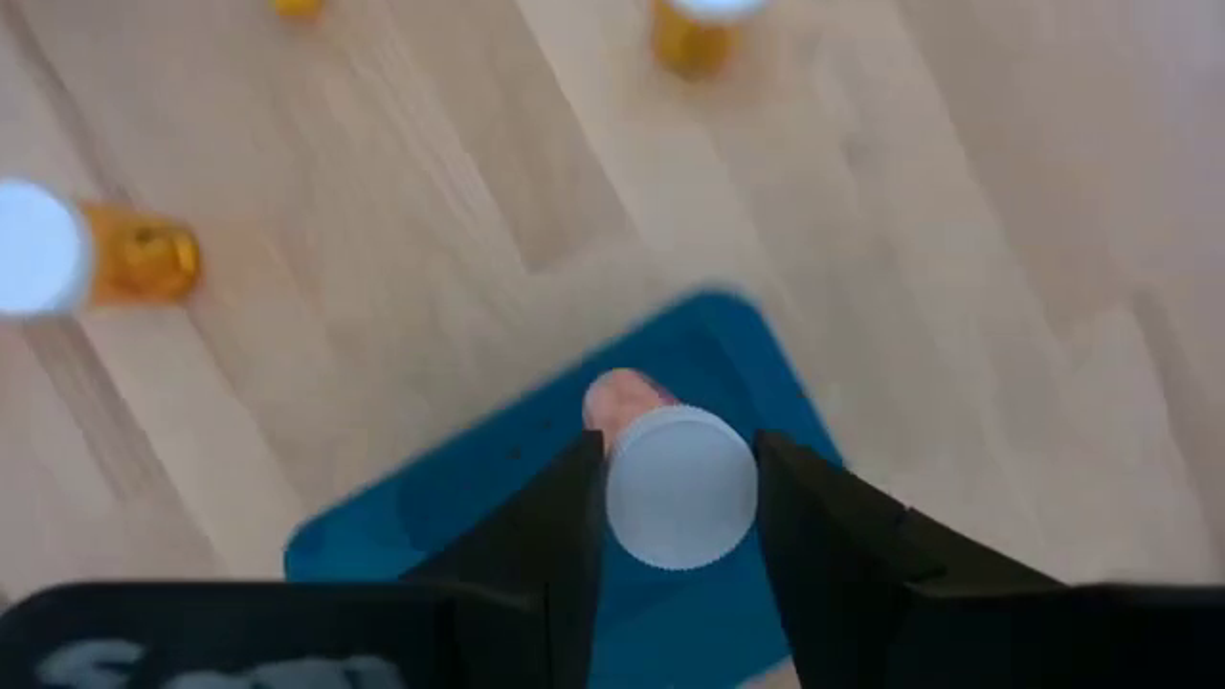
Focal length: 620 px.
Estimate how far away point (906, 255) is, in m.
0.263
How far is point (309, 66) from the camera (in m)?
0.260
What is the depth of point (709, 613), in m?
0.272
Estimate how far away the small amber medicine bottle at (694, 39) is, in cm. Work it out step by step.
True size ~ 3.7 cm
Endpoints: (651, 39), (741, 39)
Size in the image = 741 - 651 = 90 px
Depth = focal length * true size / size in the image = 620 * 3.7 / 90 = 25.5 cm
